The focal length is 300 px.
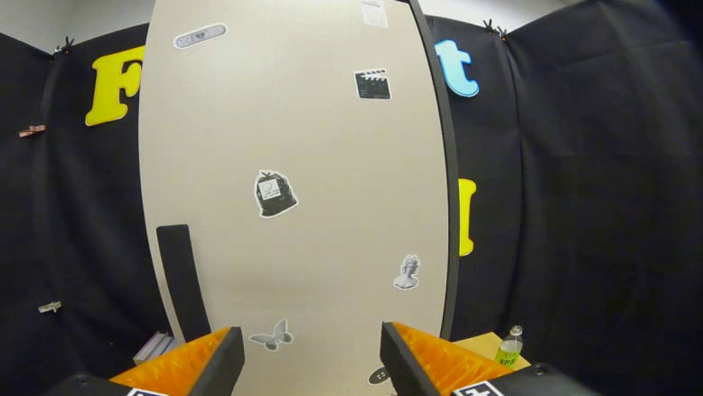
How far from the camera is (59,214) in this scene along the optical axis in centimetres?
59.0

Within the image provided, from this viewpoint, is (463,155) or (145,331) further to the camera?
(463,155)

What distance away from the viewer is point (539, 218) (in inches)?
40.63

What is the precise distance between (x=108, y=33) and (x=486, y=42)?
5.079 ft

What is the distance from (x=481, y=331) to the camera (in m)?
1.113

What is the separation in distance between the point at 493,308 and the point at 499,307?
32 mm

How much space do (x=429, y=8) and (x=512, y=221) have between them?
1071 millimetres

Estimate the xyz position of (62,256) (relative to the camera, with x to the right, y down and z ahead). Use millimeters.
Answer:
(-904, 212, 584)

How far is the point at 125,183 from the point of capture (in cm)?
67.9

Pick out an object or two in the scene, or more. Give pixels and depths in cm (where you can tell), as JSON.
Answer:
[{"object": "dark vertical handle", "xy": [183, 281]}, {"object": "small green bottle", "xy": [509, 348], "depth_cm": 54.8}, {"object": "shoe cabinet door", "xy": [294, 211]}]

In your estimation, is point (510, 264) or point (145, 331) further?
point (510, 264)

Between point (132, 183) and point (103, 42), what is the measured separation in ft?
2.135

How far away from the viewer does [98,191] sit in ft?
2.152

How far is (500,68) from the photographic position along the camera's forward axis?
1039 mm

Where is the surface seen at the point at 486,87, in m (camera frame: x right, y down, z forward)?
(0.556, -0.503, 1.027)

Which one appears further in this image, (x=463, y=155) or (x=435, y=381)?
(x=463, y=155)

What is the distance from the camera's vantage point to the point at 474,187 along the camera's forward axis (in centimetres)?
104.4

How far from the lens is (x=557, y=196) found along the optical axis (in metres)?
0.958
